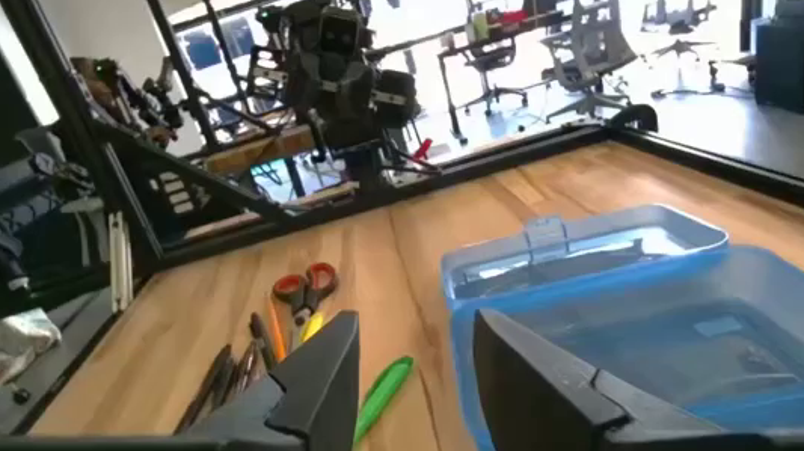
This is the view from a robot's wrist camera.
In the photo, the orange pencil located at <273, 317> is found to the left of the gripper.
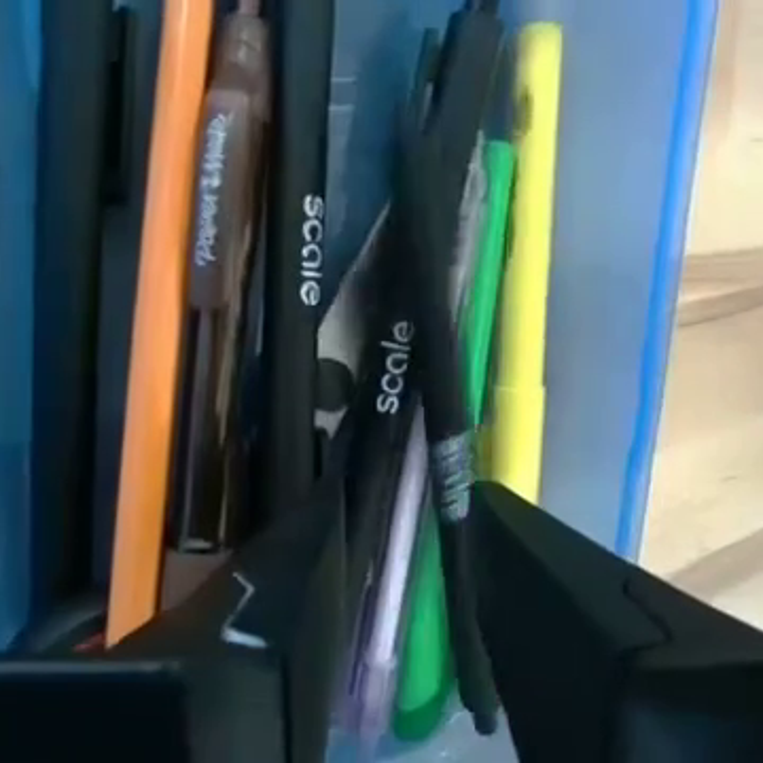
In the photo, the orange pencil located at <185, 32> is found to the left of the gripper.
